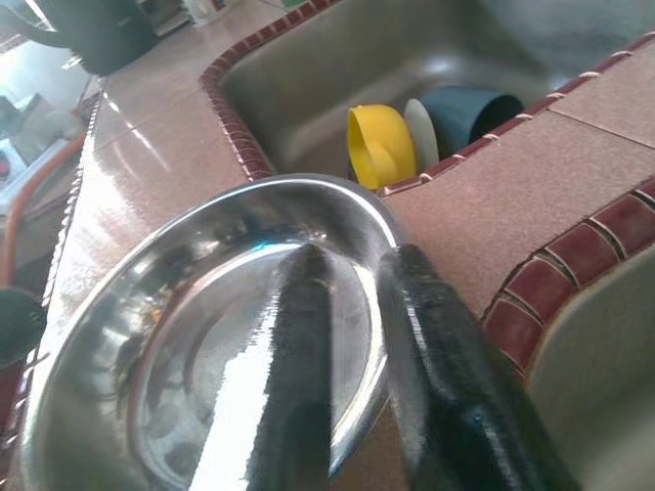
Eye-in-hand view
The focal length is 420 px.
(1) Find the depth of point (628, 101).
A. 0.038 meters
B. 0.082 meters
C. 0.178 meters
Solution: C
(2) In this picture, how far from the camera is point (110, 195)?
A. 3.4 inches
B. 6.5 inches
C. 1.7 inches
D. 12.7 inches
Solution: D
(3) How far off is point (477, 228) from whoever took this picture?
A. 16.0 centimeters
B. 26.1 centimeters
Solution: A
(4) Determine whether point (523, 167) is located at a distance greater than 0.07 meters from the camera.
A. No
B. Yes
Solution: B
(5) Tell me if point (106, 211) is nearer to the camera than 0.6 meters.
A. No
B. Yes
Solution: B
